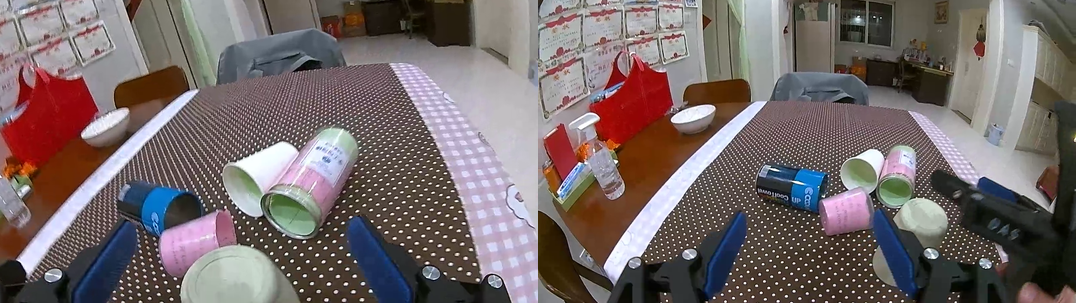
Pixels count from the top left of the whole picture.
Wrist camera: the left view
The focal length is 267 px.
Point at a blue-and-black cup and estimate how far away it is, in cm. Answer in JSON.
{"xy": [160, 208], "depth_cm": 28.0}
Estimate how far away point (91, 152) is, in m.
0.682
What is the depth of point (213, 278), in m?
0.140
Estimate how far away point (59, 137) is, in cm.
83.0
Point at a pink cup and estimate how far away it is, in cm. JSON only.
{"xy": [193, 242], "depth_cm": 23.6}
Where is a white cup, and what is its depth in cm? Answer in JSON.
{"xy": [257, 172], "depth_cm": 28.8}
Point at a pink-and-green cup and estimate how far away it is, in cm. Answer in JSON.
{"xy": [304, 179], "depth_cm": 25.1}
